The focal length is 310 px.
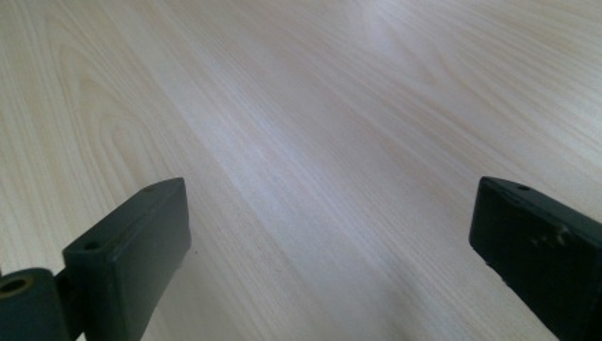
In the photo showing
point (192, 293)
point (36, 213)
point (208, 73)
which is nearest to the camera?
point (192, 293)

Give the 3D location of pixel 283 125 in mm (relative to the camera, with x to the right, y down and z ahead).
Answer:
(-9, -25, 171)

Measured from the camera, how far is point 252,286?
0.433ft

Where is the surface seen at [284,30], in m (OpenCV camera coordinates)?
(-0.010, -0.096, 0.208)

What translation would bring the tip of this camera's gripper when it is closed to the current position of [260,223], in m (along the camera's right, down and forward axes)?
(-0.027, 0.016, 0.032)

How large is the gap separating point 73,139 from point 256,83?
10.8cm

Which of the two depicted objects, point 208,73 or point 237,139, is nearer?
point 237,139

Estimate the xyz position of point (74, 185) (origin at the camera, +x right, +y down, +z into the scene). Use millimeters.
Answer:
(-117, 7, 158)

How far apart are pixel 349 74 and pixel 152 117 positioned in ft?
0.391

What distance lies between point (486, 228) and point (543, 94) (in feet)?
0.440

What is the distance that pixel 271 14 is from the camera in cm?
21.7

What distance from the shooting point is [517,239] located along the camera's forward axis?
7.9cm

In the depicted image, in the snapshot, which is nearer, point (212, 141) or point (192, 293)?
point (192, 293)

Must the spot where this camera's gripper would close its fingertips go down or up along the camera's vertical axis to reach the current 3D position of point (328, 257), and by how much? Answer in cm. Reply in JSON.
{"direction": "down", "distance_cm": 3.0}

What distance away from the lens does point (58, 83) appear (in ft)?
0.635

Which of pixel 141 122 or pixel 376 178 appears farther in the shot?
pixel 141 122

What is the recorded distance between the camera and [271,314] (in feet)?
0.415

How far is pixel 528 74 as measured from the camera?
0.600ft

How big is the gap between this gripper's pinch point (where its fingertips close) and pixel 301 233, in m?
0.037

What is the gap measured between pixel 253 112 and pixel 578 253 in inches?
5.87

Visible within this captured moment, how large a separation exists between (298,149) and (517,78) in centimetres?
13.8

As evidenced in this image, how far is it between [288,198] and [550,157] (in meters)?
0.135

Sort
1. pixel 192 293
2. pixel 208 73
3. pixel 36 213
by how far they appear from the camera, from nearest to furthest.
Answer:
1. pixel 192 293
2. pixel 36 213
3. pixel 208 73

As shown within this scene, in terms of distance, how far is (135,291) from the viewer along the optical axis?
2.51 inches

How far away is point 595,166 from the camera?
6.00 inches

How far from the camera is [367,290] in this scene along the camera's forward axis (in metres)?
0.129

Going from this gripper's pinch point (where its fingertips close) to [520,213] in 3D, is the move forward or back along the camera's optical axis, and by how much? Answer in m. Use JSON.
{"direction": "back", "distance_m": 0.035}
